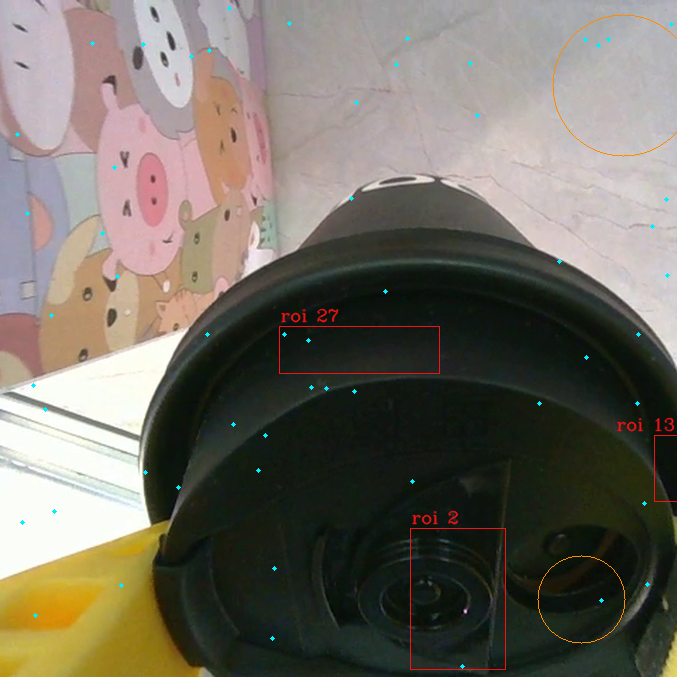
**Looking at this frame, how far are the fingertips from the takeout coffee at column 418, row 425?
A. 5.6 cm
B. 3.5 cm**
B. 3.5 cm

